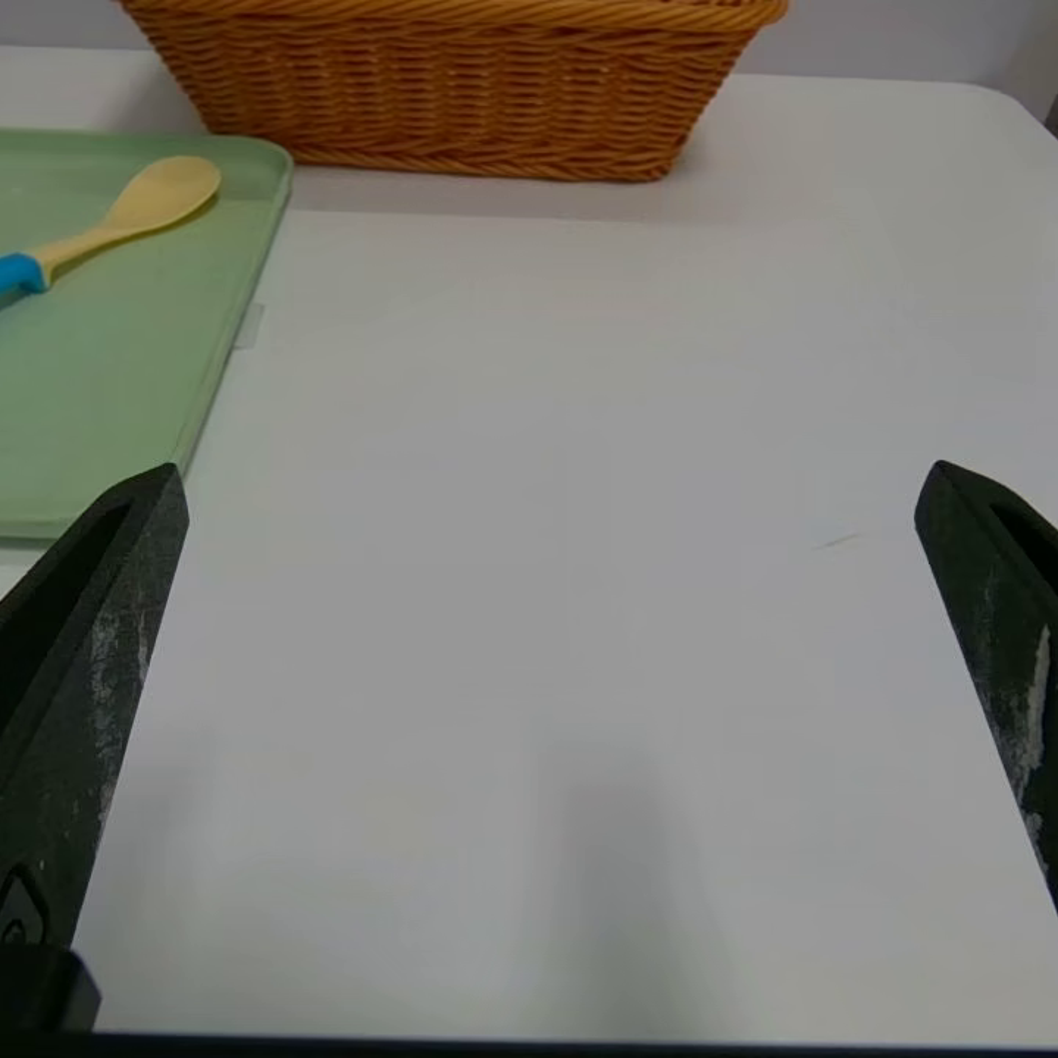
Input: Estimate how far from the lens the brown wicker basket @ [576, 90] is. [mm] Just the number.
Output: 414
